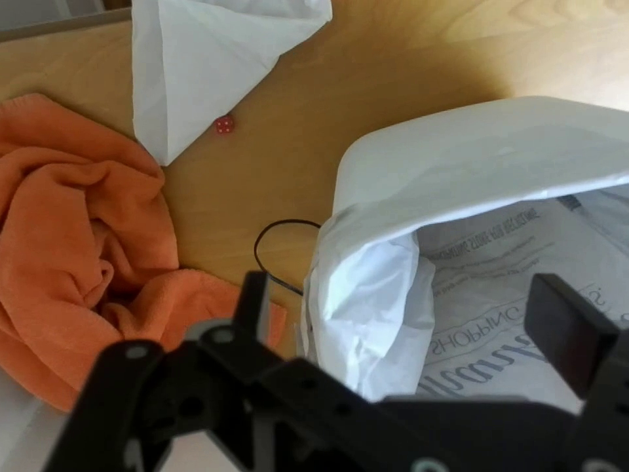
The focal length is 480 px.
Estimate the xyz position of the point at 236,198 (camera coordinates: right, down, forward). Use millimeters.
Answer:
(-87, -41, 530)

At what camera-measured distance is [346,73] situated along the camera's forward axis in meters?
0.473

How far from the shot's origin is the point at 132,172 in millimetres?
484

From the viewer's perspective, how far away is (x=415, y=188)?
26.4 centimetres

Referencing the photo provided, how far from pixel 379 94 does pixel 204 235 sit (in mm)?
247

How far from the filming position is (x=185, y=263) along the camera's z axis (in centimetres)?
56.4

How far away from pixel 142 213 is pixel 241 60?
0.186 meters

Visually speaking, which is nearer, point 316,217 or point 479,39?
point 479,39

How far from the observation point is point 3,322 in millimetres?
452

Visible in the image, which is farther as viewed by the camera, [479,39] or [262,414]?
[479,39]

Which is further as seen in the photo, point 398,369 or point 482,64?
point 482,64

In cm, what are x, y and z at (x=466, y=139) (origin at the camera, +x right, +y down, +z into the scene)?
(9.9, -6.3, 31.7)

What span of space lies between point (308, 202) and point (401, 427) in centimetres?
46.3

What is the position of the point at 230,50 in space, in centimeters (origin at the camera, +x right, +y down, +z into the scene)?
(-7.7, -17.1, 44.4)

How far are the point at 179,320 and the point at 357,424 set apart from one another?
493mm

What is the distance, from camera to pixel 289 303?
58.7 centimetres

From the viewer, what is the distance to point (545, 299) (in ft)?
0.486

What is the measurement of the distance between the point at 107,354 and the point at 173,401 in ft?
0.062

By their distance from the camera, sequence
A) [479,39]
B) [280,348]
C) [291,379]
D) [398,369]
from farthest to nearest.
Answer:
1. [280,348]
2. [479,39]
3. [398,369]
4. [291,379]

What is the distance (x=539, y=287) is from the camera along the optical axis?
0.501 ft

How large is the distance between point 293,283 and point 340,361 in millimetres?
331

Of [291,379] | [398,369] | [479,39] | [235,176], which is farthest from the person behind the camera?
[235,176]

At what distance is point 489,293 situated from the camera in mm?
445
